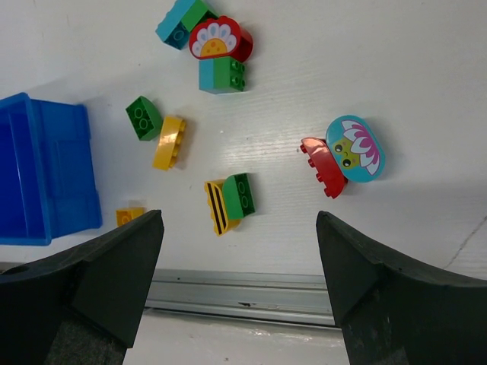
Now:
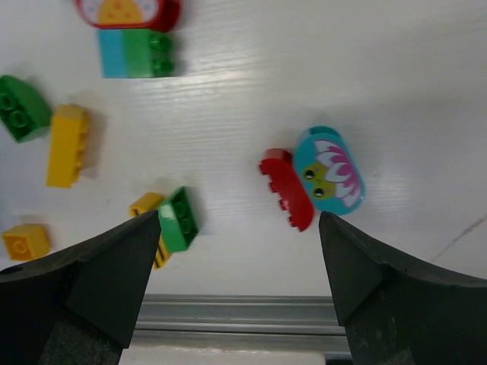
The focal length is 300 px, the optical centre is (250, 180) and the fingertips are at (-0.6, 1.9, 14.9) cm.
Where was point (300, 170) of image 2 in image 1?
[332, 145]
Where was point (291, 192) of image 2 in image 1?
[325, 165]
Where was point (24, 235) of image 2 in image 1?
[130, 211]
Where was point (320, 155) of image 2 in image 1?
[346, 132]
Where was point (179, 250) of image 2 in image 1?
[239, 218]
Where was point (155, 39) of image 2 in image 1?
[234, 63]
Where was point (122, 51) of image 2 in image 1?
[212, 72]
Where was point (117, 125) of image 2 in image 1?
[203, 128]
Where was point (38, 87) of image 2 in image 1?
[158, 105]
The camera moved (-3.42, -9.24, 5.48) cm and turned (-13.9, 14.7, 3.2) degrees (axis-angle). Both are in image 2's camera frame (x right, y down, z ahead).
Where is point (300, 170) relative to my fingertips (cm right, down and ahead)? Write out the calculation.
Match in image 1: (332, 145)
Lens distortion: small
With the camera's turn undone = (332, 145) rotated by (13.9, -14.7, -3.2) degrees = (251, 67)
Disparity in y = 67 - 170 = -103 px
Pixels from centre = 67 - 180 = -113 px
Depth = (focal length × move down - pixels from centre × move ahead) / disparity = (300 × (-9.24) - (-113) × 5.48) / (-103) = (-2772 - (-619.24)) / (-103) = -2152.76 / (-103) = 20.9 cm
Right of the camera = (x - centre x) × depth / focal length = (300 - 250) × 20.9 / 300 = 3.5 cm
Down from the camera = (y - centre y) × depth / focal length = (170 - 180) × 20.9 / 300 = -0.7 cm
From the fingertips = (right, down, depth) - fingertips = (3.5, -0.7, 20.9) - (-0.6, 1.9, 14.9) = (4.1, -2.6, 6.0) cm
Would the fingertips close on that exact spot? no
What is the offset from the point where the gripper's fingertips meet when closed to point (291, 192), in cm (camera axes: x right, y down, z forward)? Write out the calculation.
Match in image 1: (325, 165)
Lens distortion: small
With the camera's turn undone = (325, 165) rotated by (13.9, -14.7, -3.2) degrees = (245, 89)
Disparity in y = 89 - 192 = -103 px
Pixels from centre = 89 - 180 = -91 px
Depth = (focal length × move down - pixels from centre × move ahead) / disparity = (300 × (-9.24) - (-91) × 5.48) / (-103) = (-2772 - (-498.68)) / (-103) = -2273.32 / (-103) = 22.1 cm
Right of the camera = (x - centre x) × depth / focal length = (291 - 250) × 22.1 / 300 = 3.0 cm
Down from the camera = (y - centre y) × depth / focal length = (192 - 180) × 22.1 / 300 = 0.9 cm
From the fingertips = (right, down, depth) - fingertips = (3.0, 0.9, 22.1) - (-0.6, 1.9, 14.9) = (3.6, -1.0, 7.2) cm
Would the fingertips close on that exact spot? no
